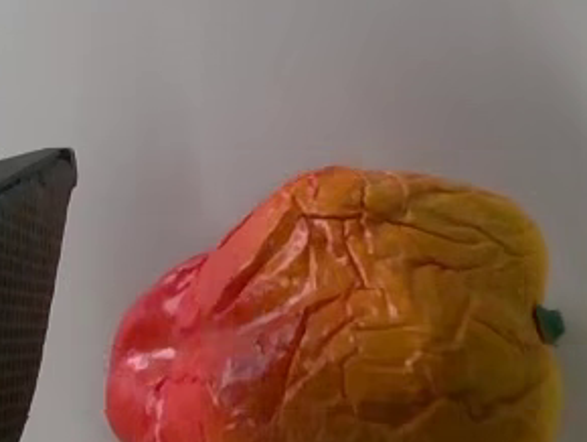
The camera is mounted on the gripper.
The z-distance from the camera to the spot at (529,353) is 0.11 meters.
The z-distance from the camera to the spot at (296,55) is 0.17 meters.
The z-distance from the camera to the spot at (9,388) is 0.08 meters.
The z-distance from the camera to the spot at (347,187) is 0.11 meters.
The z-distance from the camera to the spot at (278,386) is 0.11 meters.
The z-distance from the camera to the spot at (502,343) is 0.10 meters.
